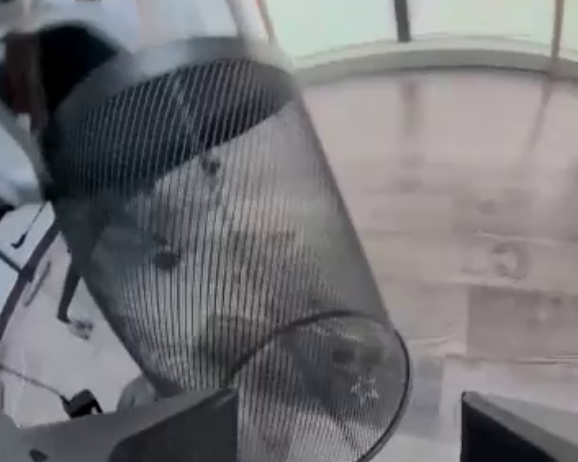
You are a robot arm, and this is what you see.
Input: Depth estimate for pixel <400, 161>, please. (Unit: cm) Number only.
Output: 51.4
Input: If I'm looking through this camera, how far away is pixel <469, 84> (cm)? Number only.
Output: 70.1
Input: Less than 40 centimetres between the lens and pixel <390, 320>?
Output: Yep.
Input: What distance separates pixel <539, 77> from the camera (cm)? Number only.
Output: 62.0
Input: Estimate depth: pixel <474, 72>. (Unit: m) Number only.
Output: 0.768
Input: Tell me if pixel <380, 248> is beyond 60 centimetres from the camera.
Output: Nope.
